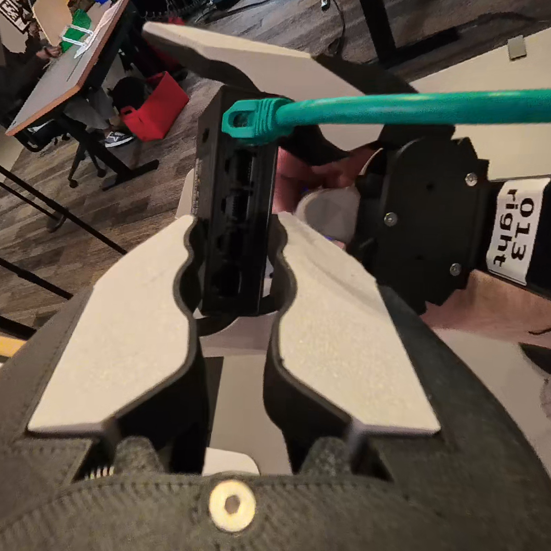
In this picture, how far from the camera is pixel (116, 315)?
Answer: 0.081 m
Need depth of pixel (435, 365) from the camera.
Answer: 0.078 m
Please report the distance between the lens and pixel (359, 118).
Answer: 0.090 m
Camera-to-pixel (155, 166) range?
Answer: 2.440 m
Which is closest to the camera between pixel (223, 129) and pixel (21, 485)?
Answer: pixel (21, 485)
Find the distance between pixel (326, 138) and the camera.
Answer: 0.145 m
